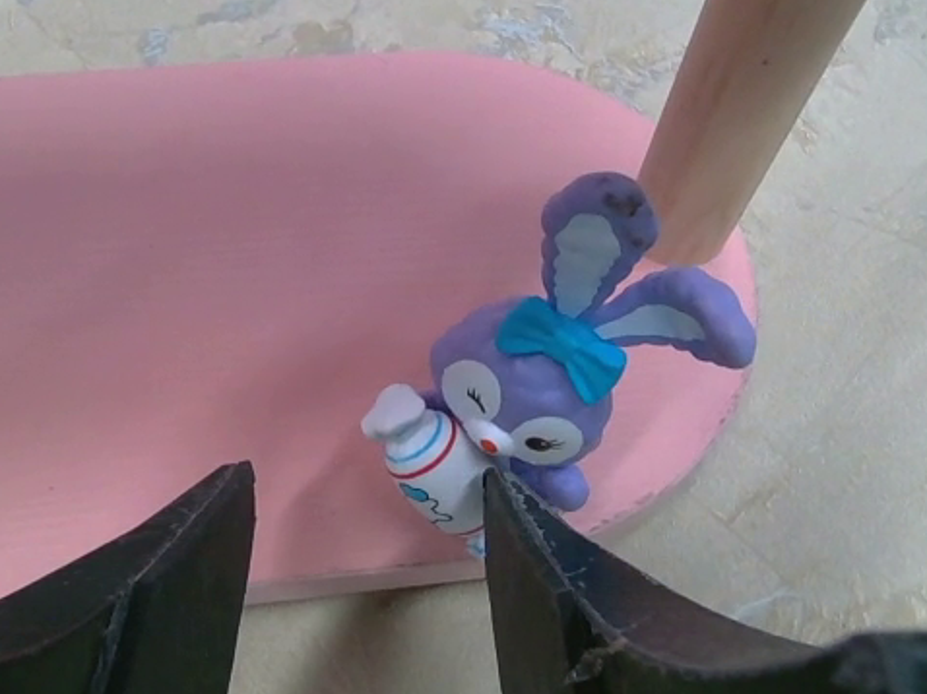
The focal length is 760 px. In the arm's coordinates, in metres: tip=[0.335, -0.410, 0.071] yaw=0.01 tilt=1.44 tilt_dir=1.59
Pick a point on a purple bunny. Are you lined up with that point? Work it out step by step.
Purple bunny: at (543, 396)
Spot straight below the gripper: (374, 540)
Offset right in the image ≈ 0.032 m
Offset up in the image ≈ 0.006 m
Image right, in the arm's axes = (cos(yaw), sin(yaw)) = (cos(0.01), sin(0.01)) = (1.000, 0.010)
Image up, in the arm's axes = (-sin(yaw), cos(yaw)) = (-0.010, 1.000)
Move = offset right * image right + offset up * image up = 0.032 * (1.000, 0.010) + 0.006 * (-0.010, 1.000) = (0.032, 0.006) m
Goal = tip + move = (0.335, -0.410) + (0.032, 0.006) = (0.367, -0.404) m
Distance to move = sqrt(0.032^2 + 0.006^2) = 0.033 m
Lined up (within 0.02 m)? 0.033 >= 0.02, so no
